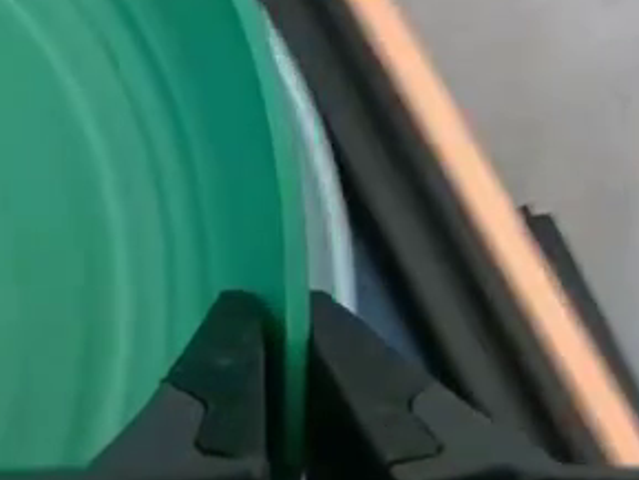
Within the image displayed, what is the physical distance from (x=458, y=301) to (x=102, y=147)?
79mm

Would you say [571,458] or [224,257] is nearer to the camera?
[224,257]

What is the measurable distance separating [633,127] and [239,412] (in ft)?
1.704

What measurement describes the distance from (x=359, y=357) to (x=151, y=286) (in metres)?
0.061

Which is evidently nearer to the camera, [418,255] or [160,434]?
[160,434]

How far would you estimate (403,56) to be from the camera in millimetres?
166

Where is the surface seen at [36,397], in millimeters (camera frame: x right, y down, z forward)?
(-56, 31, 137)

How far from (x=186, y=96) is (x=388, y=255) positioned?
0.053 m

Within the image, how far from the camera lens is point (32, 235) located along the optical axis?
14.2cm

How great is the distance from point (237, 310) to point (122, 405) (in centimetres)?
4.7

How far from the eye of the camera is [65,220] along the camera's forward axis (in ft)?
0.464

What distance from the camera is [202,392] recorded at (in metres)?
0.073

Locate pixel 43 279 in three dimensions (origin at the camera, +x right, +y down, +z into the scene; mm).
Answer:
(-57, 8, 141)

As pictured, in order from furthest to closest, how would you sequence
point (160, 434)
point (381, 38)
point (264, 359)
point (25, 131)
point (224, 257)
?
point (381, 38) > point (25, 131) > point (224, 257) > point (264, 359) > point (160, 434)

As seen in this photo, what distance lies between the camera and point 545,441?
15.3cm

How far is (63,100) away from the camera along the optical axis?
0.467 ft

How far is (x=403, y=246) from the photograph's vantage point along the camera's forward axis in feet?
0.500

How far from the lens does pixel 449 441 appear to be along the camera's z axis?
0.068 metres

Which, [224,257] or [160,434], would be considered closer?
[160,434]

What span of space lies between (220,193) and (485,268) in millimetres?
60

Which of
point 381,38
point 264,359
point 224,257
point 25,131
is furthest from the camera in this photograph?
point 381,38

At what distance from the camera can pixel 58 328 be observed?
0.139 metres

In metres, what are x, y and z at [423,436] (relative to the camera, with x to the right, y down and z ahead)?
(0.009, 0.018, 0.068)
